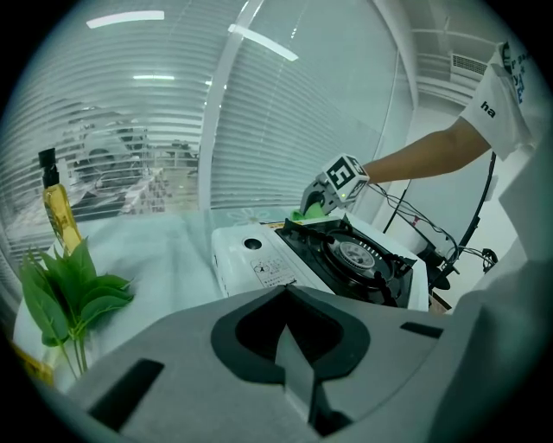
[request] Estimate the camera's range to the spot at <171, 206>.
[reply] ~12.3 inches
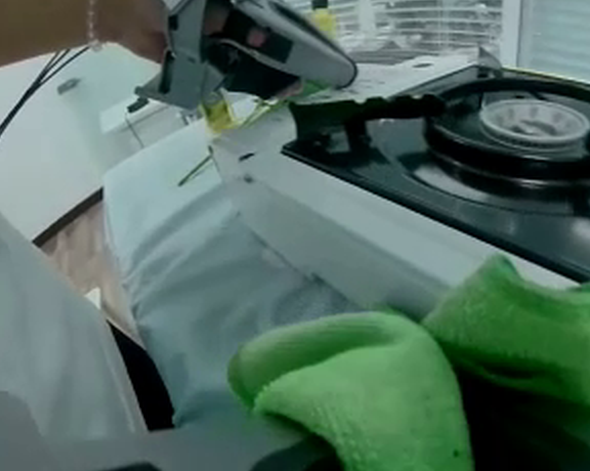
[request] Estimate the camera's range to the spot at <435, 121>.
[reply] ~5.6 inches
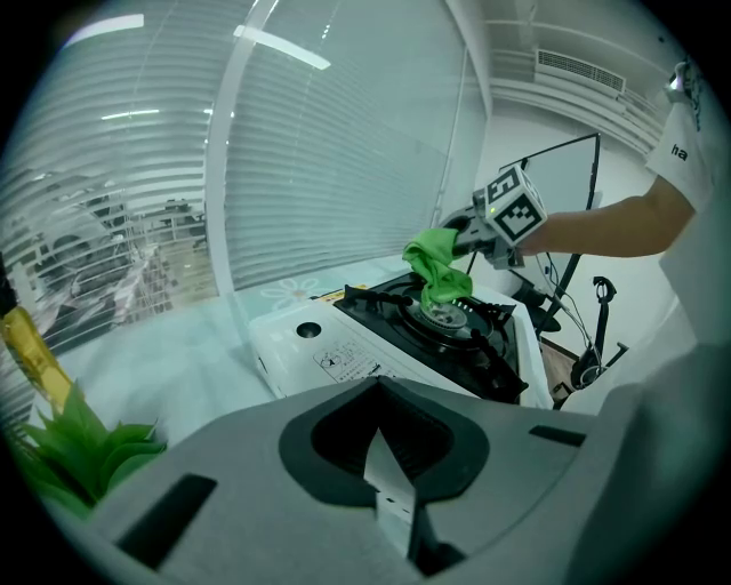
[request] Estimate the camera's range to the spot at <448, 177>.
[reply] ~37.5 inches
